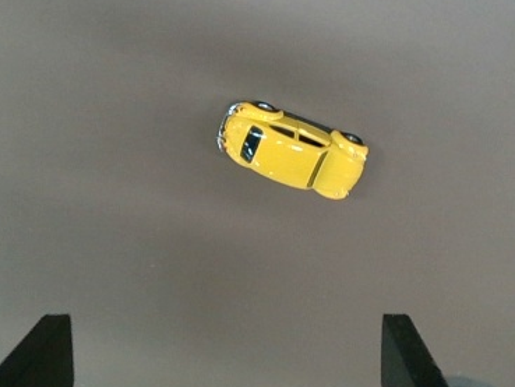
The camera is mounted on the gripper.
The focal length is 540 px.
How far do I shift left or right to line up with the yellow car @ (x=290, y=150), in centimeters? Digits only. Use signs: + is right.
2.9
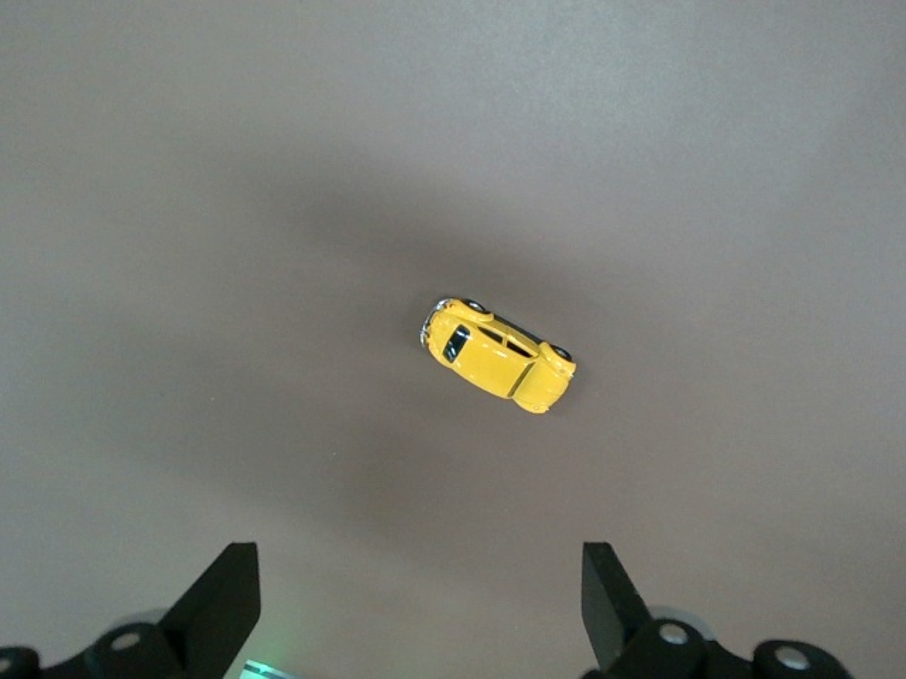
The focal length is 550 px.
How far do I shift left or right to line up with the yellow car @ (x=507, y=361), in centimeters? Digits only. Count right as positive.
4.2
